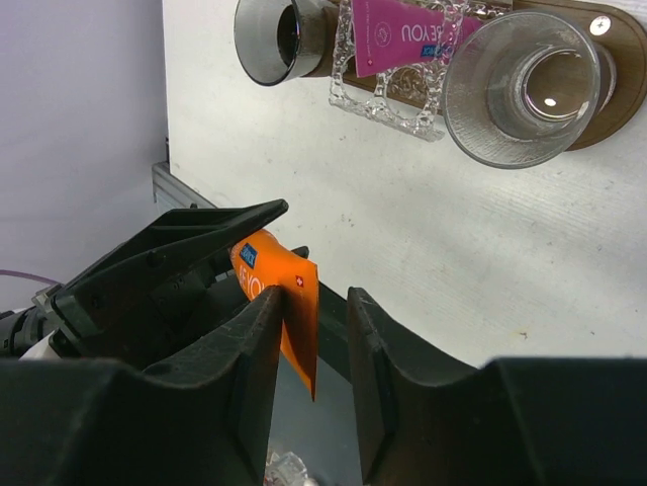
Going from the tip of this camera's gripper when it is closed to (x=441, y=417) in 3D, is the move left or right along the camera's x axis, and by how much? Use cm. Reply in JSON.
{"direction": "right", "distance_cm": 1.7}

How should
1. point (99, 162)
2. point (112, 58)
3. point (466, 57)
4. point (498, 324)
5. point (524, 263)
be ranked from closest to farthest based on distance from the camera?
point (466, 57)
point (524, 263)
point (498, 324)
point (112, 58)
point (99, 162)

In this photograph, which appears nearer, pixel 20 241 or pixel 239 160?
pixel 239 160

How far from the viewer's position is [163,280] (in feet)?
0.65

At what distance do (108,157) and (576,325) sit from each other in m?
0.79

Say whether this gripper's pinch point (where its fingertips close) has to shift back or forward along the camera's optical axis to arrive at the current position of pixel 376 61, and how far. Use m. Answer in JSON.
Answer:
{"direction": "forward", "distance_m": 0.088}

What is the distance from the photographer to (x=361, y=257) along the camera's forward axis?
1.712 ft

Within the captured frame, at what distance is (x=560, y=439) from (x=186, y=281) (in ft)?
0.81

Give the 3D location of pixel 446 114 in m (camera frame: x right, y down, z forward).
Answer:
(0.078, -0.079, 0.246)

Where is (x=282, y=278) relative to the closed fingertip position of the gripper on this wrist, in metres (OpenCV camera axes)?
(-0.012, -0.005, 0.001)

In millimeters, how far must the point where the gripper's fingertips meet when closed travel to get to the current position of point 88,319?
101

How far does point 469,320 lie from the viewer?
0.44 metres

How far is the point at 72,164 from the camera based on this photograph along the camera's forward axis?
713 millimetres

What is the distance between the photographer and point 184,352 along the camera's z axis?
0.265 feet

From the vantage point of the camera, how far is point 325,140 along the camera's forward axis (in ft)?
1.63

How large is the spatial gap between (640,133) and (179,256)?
1.089ft

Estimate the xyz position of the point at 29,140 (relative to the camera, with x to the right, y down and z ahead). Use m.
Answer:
(-0.480, -0.166, 0.647)

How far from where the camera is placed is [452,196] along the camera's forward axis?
408 mm

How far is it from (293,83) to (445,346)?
375mm

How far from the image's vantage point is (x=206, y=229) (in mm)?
224

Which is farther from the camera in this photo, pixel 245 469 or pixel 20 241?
pixel 20 241

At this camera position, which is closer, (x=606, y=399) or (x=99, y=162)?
(x=606, y=399)

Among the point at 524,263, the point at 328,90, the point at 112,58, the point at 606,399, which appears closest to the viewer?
the point at 606,399

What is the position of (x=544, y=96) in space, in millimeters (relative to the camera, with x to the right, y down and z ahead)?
(170, -110, 300)

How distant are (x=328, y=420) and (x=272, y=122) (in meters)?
0.50

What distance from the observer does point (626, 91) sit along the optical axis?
0.27m

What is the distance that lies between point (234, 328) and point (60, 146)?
0.76 meters
